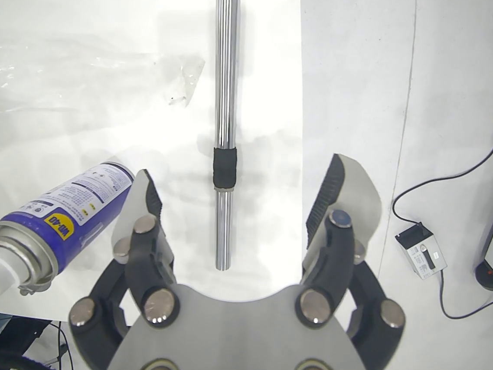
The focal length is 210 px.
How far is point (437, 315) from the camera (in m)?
0.979
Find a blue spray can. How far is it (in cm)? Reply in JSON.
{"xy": [38, 239], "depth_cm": 10.6}
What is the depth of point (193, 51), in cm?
15.4
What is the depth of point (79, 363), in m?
1.185
